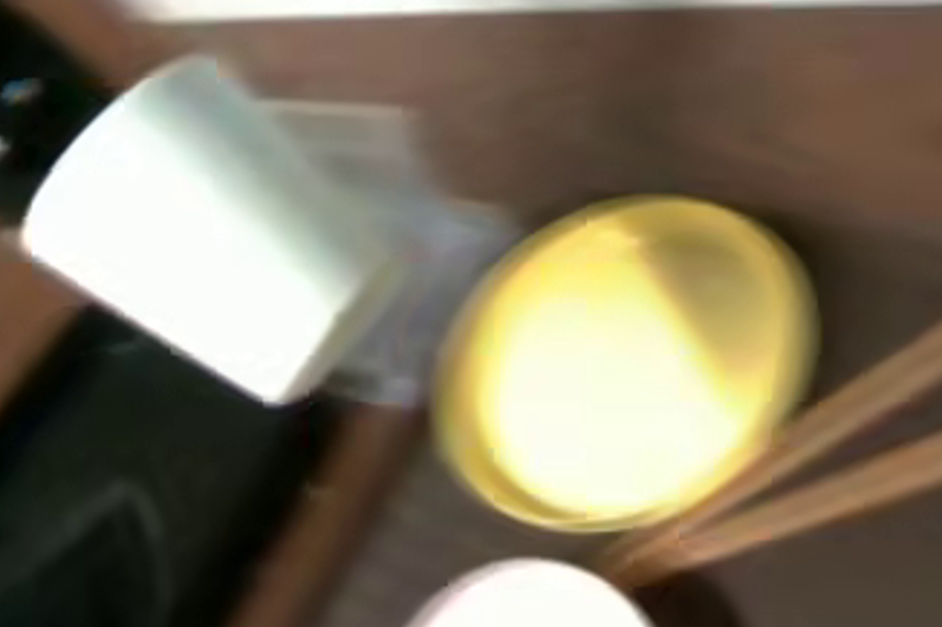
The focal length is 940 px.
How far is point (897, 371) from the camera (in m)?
0.41
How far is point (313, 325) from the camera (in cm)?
25.9
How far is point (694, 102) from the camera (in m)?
0.58
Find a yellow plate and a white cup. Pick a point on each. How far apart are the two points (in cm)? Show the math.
Yellow plate: pixel (628, 348), depth ~ 47.6 cm
White cup: pixel (192, 218), depth ~ 24.5 cm
Offset across the image ~ 14.2 cm
Depth offset = 47.6 - 24.5 = 23.1 cm
Total distance = sqrt(offset across the image**2 + depth offset**2) = sqrt(14.2**2 + 23.1**2) = 27.1 cm
